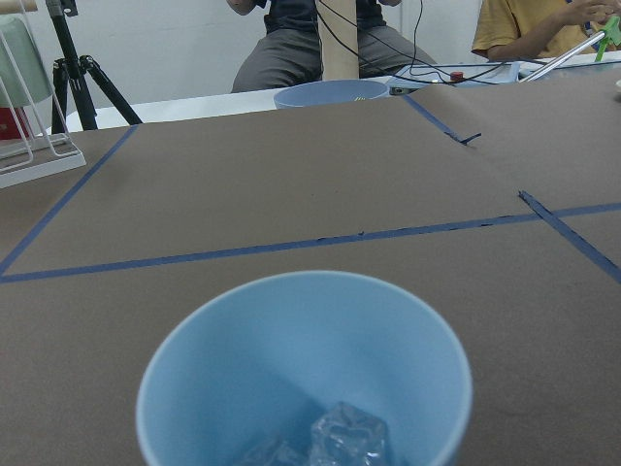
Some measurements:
What's the depth of the surface at <534, 299> in this frame? Roughly is fine.
Approximately 250 mm.
From where this photo was taken, how far away is the surface at <605, 236>? Roughly is fine.
Close to 298 mm.
Estimate depth: the surface at <105, 233>. Roughly is fine.
369 mm from the camera.
depth of the surface at <595, 363>
Roughly is fine.
It's 207 mm away.
which is deeper the surface at <160, 385> or the surface at <306, 424>
The surface at <306, 424>, by depth.
